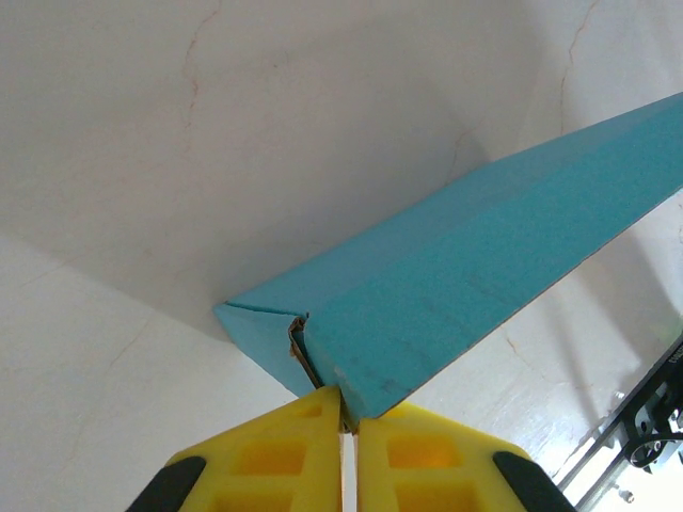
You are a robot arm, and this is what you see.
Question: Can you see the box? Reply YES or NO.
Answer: YES

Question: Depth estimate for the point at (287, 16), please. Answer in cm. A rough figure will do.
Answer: 22 centimeters

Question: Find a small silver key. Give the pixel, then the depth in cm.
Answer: can't see any small silver key

